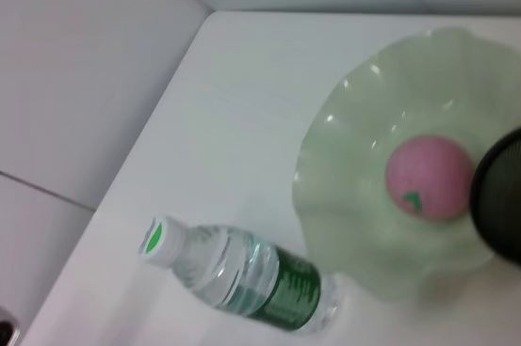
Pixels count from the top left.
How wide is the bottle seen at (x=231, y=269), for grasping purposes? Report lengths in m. 0.058 meters
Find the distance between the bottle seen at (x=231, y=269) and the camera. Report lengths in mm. 406 millimeters
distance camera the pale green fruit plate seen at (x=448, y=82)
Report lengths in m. 0.481 meters
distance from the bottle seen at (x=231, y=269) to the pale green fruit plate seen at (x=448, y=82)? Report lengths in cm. 23.4 centimeters
